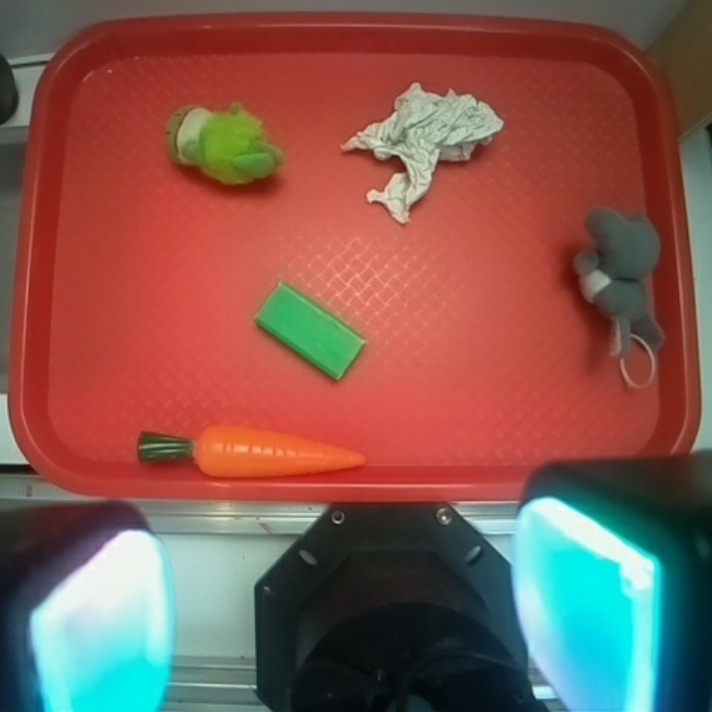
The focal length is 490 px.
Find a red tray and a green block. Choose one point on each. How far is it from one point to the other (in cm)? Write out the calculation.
Red tray: at (55, 223), depth ≈ 30.0 cm
Green block: at (312, 330), depth ≈ 28.4 cm
Offset in the image plane ≈ 17.7 cm
Depth offset = 30.0 - 28.4 = 1.6 cm
Distance = √(offset in the image plane² + depth offset²) = √(17.7² + 1.6²) = 17.8 cm
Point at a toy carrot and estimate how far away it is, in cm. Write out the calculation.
Position in the image: (257, 451)
Edge pixels: (138, 452), (352, 452)
Size in pixels = 352 - 138 = 214 px
Real size ≈ 12.4 cm
Distance = focal length · real size / size in pixels = 490 · 12.4 / 214 = 28.4 cm
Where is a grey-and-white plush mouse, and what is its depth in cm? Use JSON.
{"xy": [619, 278], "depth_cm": 26.9}
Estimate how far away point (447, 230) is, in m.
0.302
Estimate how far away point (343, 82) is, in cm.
31.0
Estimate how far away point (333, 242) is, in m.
0.300
